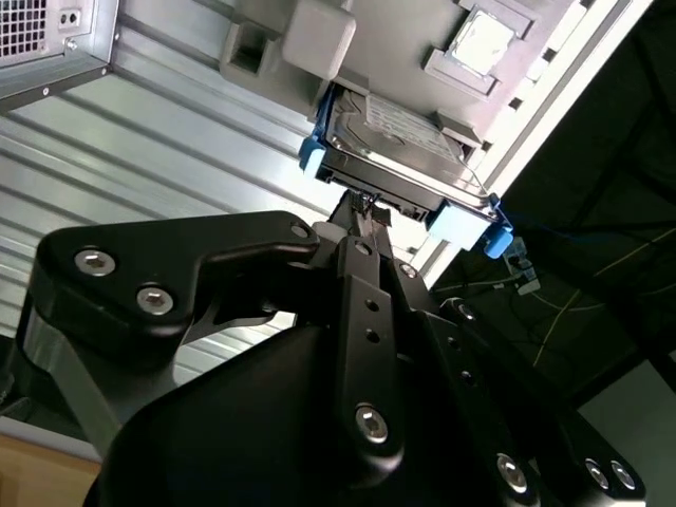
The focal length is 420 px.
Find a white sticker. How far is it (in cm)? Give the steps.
Position in the image: (386, 116)
Endpoints: (367, 109), (447, 145)
Span in pixels = √((447 − 367)² + (145 − 109)²) = 88 px
Real span ≈ 5.9 cm
Distance from the camera = focal length × real span / span in pixels = 420 × 5.9 / 88 = 28.2 cm
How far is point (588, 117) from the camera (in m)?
1.105
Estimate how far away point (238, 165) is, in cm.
37.3
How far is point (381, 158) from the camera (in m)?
0.212
